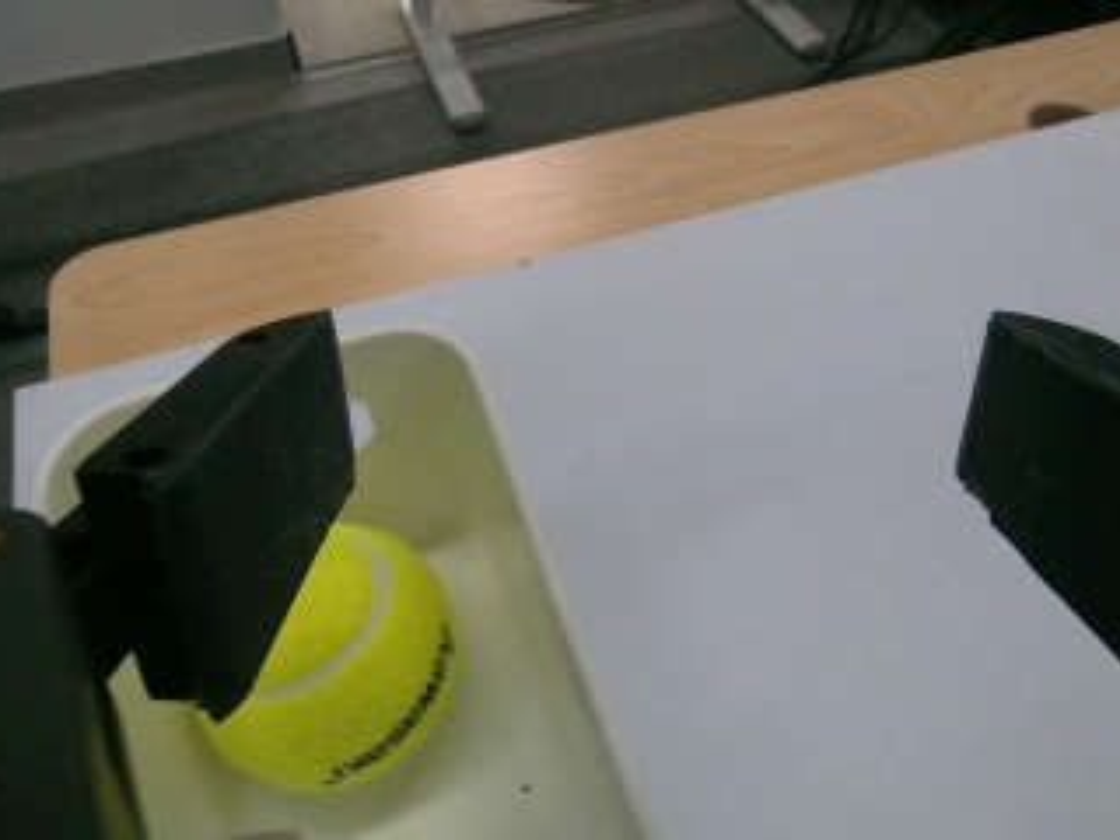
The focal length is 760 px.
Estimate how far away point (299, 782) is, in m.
0.19
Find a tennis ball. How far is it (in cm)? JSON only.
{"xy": [344, 708], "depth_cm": 18.3}
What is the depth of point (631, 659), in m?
0.24
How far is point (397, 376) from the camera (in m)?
0.20
